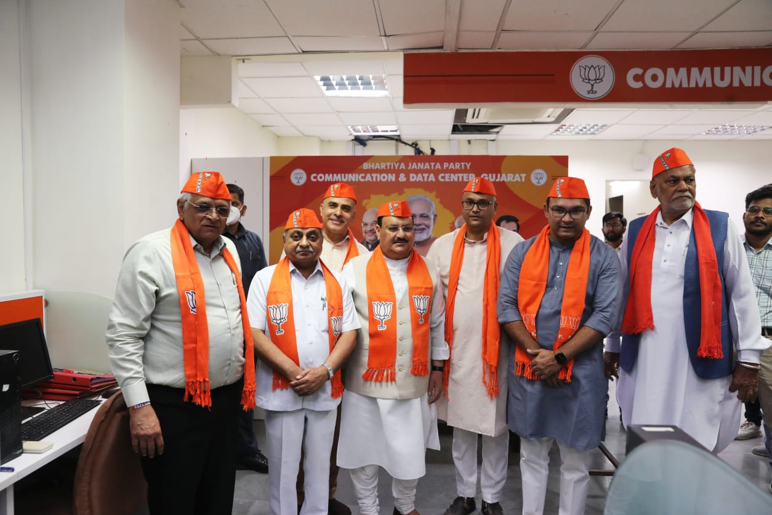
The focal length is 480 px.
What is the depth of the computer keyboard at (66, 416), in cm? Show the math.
Endpoints: (24, 440), (97, 399)
Real size ≈ 37.1 cm
Apparent size = √((97 − 24)² + (440 − 399)²) = 84 px
Distance from the camera = focal length × real size ÷ apparent size = 480 × 37.1 ÷ 84 = 212.0 cm
